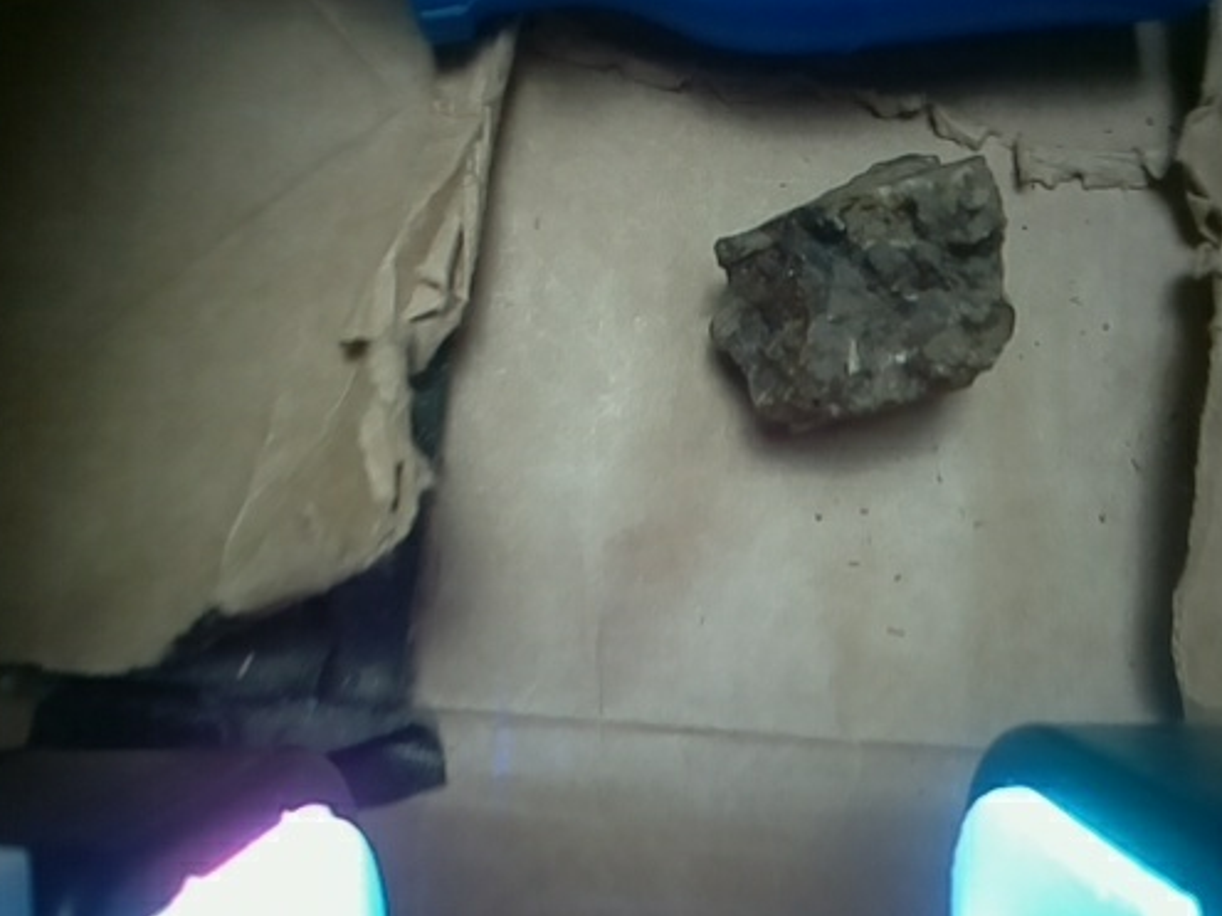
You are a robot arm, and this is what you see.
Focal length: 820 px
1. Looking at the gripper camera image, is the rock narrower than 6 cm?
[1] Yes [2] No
[1]
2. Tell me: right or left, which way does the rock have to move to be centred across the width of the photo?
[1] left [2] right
[1]
